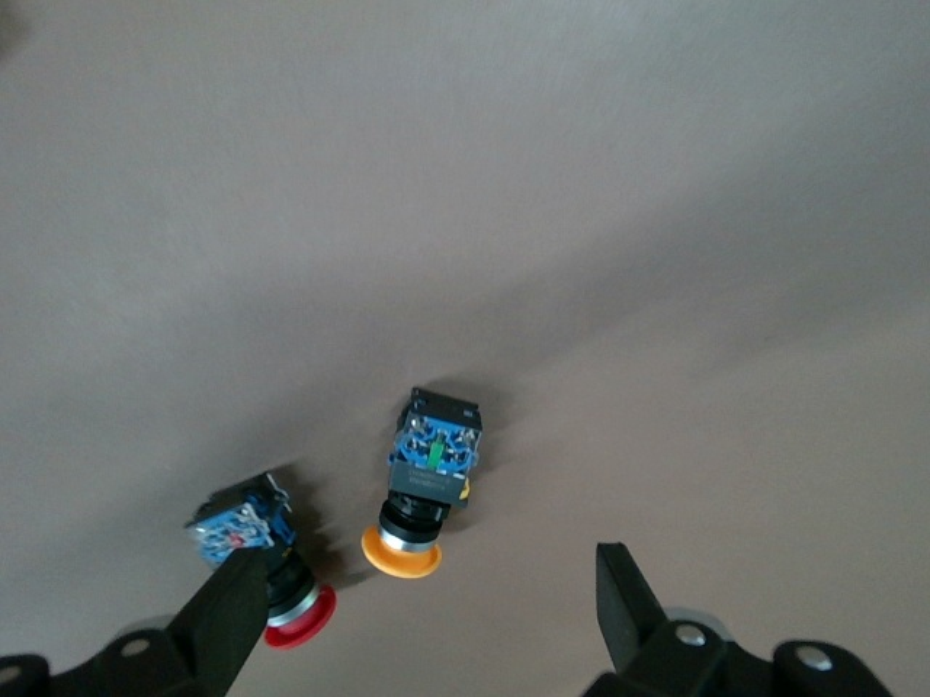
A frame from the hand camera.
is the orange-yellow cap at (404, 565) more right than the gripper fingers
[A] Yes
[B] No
B

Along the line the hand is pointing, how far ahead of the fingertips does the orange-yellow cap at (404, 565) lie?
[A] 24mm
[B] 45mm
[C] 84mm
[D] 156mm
C

